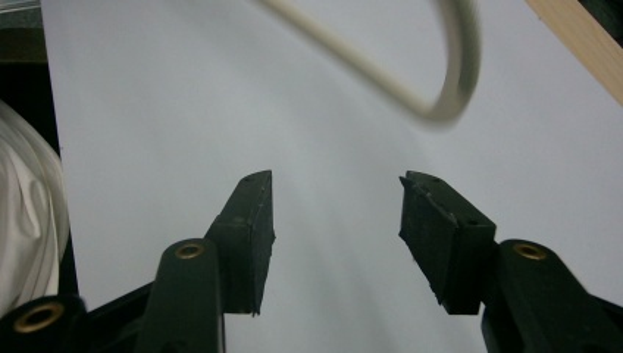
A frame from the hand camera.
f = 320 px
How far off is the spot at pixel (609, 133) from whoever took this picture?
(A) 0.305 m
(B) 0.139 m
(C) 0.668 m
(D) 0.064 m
A
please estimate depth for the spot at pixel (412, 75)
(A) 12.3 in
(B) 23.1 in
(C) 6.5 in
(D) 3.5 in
A
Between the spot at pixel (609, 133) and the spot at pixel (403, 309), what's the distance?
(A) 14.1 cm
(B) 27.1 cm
B
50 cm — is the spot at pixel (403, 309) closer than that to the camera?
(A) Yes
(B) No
A
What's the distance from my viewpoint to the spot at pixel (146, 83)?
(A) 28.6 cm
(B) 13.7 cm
A
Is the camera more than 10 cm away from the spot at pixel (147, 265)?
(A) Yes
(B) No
A
